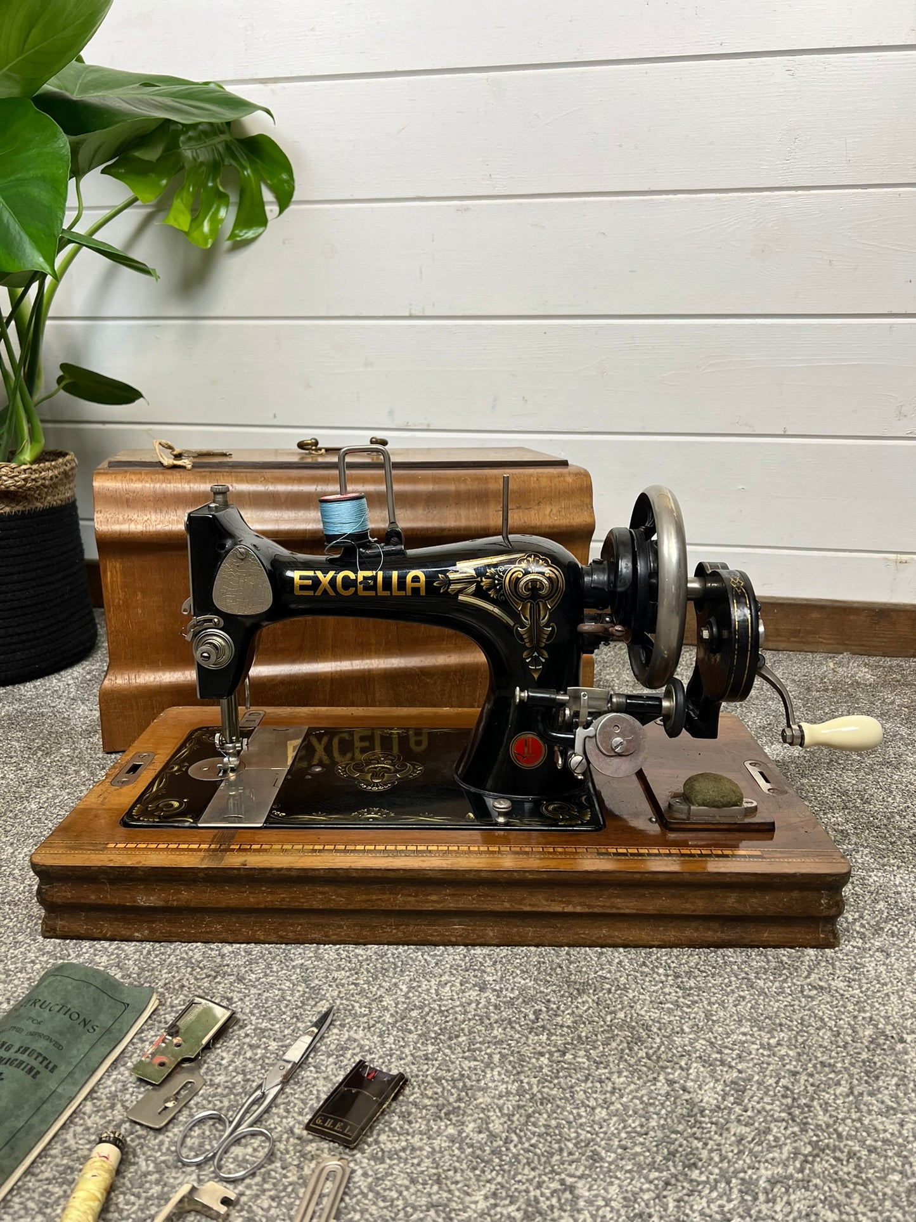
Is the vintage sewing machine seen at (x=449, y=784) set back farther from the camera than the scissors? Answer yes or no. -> Yes
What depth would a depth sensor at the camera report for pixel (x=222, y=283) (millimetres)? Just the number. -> 1295
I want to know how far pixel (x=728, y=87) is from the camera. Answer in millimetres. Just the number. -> 1175
